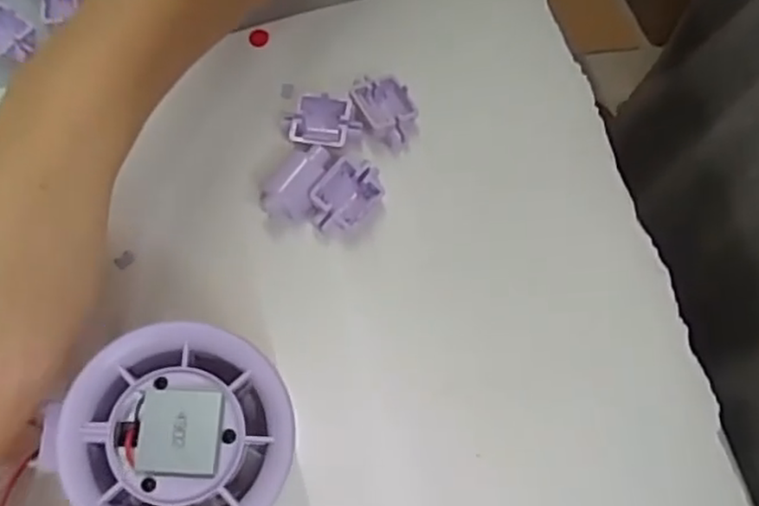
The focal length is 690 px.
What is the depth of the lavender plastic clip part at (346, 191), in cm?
24.3
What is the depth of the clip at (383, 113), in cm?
25.2
